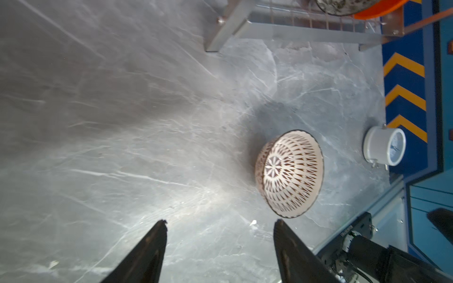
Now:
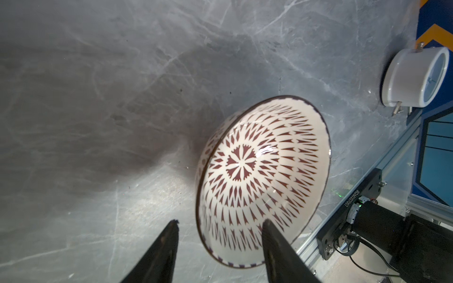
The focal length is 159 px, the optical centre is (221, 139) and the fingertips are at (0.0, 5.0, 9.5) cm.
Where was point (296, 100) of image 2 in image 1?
[306, 134]
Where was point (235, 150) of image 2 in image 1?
[271, 158]
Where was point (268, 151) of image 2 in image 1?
[288, 164]
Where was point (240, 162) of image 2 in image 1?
[273, 166]
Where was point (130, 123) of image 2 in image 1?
[227, 131]
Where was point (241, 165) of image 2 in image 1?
[273, 168]
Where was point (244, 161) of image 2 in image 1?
[274, 166]
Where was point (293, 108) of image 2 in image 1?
[305, 138]
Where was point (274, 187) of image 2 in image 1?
[291, 186]
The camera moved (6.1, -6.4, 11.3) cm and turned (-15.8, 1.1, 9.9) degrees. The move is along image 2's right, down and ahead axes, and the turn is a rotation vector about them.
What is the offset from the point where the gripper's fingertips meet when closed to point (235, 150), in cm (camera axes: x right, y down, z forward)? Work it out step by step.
Match in image 1: (271, 158)
Lens distortion: small
Without the rotation = (271, 158) rotated by (15.8, -1.1, -9.9) degrees = (267, 105)
Shift in y = 105 - 150 = -45 px
Pixels from centre = 105 - 139 = -34 px
Depth = (focal length · move down - pixels from centre · move ahead) / shift = (159 · (-6.4) - (-34) · 11.3) / (-45) = (-1017.6 - (-384.2)) / (-45) = -633.4 / (-45) = 14.1 cm
Right of the camera = (x - centre x) · depth / focal length = (235 - 221) · 14.1 / 159 = 1.2 cm
Down from the camera = (y - centre y) · depth / focal length = (150 - 139) · 14.1 / 159 = 1.0 cm
Offset = (right, down, depth) - fingertips = (1.2, 1.0, 14.1) - (0.0, 5.0, 9.5) = (1.2, -4.0, 4.6) cm
Between the fingers? no
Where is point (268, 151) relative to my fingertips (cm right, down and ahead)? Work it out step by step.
Match in image 1: (288, 164)
Lens distortion: small
Without the rotation = (288, 164) rotated by (15.8, -1.1, -9.9) degrees = (284, 108)
Shift in y = 108 - 151 = -43 px
Pixels from centre = 108 - 139 = -31 px
Depth = (focal length · move down - pixels from centre · move ahead) / shift = (159 · (-6.4) - (-31) · 11.3) / (-43) = (-1017.6 - (-350.3)) / (-43) = -667.3 / (-43) = 15.5 cm
Right of the camera = (x - centre x) · depth / focal length = (268 - 221) · 15.5 / 159 = 4.6 cm
Down from the camera = (y - centre y) · depth / focal length = (151 - 139) · 15.5 / 159 = 1.2 cm
Offset = (right, down, depth) - fingertips = (4.6, 1.2, 15.5) - (0.0, 5.0, 9.5) = (4.6, -3.8, 6.0) cm
Between the fingers? no
